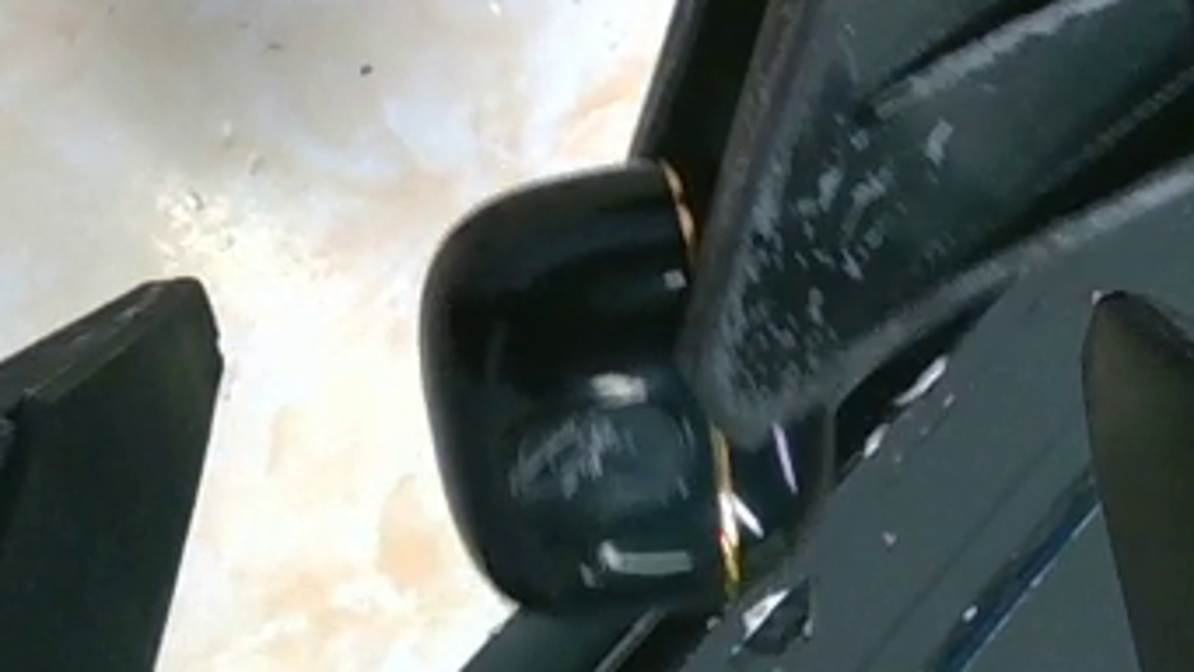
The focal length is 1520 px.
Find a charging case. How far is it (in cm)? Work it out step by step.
Pixel: (565, 393)
Opposite edges: (540, 184), (590, 605)
Span in the image = √((590 − 540)² + (605 − 184)²) = 424 px
Physical span ≈ 4.5 cm
Depth = focal length × physical span ÷ span in the image = 1520 × 4.5 ÷ 424 = 16.1 cm
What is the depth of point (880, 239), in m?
0.16
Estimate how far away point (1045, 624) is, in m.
0.37
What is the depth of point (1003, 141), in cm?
15.9
